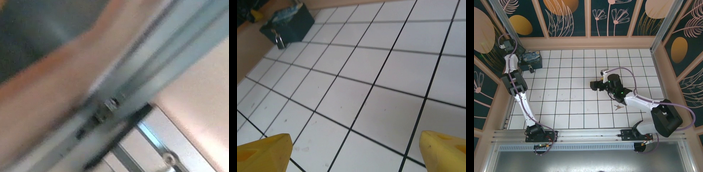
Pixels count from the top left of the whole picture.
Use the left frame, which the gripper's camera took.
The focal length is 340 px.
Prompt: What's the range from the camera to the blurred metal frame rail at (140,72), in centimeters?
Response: Approx. 22.5 centimeters

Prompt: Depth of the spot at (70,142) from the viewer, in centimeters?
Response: Approx. 21.9 centimeters

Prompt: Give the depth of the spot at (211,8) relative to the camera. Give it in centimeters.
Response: Approx. 17.5 centimeters

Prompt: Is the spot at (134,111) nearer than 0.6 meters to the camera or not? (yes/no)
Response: Yes

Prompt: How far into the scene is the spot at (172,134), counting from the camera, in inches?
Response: Approx. 9.9 inches

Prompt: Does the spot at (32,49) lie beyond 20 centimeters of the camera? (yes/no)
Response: No

